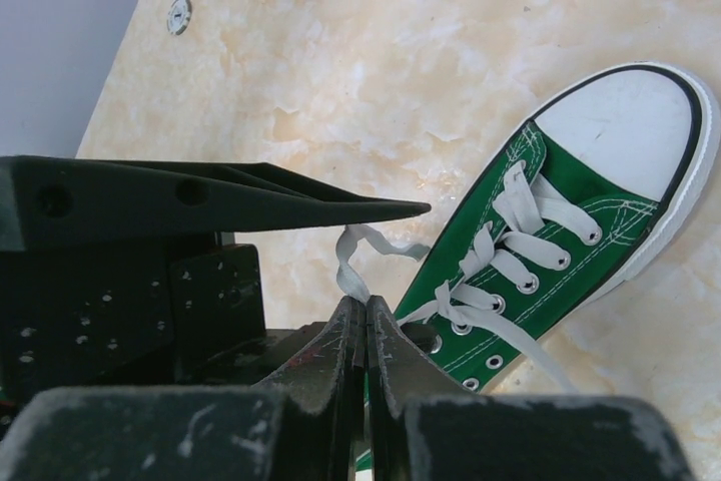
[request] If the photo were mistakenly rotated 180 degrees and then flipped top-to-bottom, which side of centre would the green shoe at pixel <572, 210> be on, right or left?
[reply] left
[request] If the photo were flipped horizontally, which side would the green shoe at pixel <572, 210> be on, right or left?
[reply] left
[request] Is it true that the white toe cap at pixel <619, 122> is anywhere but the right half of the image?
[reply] no
